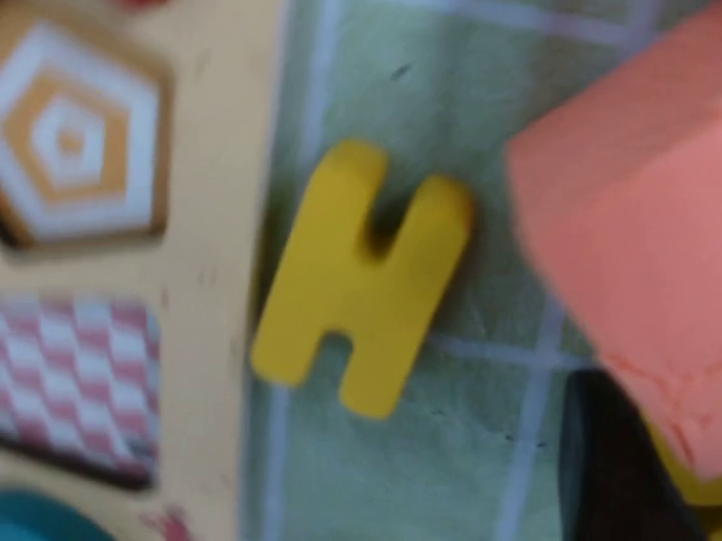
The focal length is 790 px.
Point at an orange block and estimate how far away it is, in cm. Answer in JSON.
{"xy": [671, 190], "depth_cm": 7.4}
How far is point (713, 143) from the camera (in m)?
0.072
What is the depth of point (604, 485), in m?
0.084
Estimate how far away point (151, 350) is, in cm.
12.3
